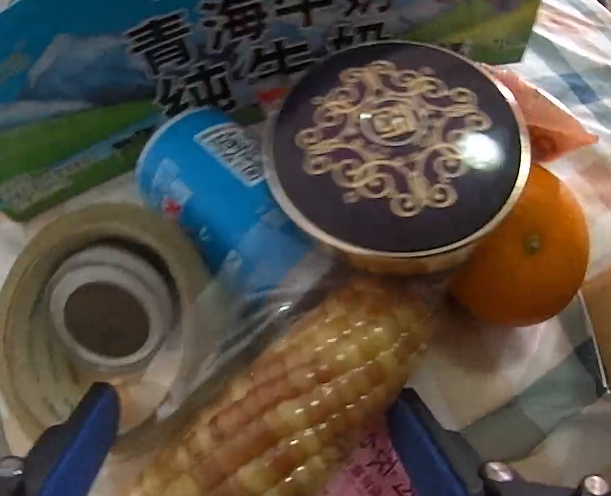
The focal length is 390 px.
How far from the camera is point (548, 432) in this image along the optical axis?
117 millimetres

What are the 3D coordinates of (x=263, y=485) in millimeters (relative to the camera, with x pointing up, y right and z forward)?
(-54, -8, 76)

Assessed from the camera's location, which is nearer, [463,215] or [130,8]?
[463,215]

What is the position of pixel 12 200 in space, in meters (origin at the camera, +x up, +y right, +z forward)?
(0.028, -0.148, 0.156)

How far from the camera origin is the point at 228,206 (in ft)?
0.381

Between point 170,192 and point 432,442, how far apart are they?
0.359 feet

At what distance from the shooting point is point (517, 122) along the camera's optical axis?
0.087m

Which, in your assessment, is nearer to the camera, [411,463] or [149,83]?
[411,463]

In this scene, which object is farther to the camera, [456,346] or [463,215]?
[456,346]

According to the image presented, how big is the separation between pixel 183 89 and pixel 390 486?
17.2 cm

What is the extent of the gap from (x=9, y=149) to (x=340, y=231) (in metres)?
0.148

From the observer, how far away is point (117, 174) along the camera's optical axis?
6.96 inches

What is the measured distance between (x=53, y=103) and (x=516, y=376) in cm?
21.2

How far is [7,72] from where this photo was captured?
101 millimetres

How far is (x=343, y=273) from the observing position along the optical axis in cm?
10.1

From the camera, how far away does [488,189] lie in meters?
0.084

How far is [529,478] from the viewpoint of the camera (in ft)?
0.365

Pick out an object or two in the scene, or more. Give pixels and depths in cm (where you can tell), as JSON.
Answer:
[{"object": "blue can", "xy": [211, 198], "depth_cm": 11.8}, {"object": "round dark tin", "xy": [400, 148]}, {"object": "tape roll", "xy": [75, 316]}, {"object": "packed corn cob", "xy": [256, 449], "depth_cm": 7.9}, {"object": "blue milk carton box", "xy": [188, 41], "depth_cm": 13.0}]
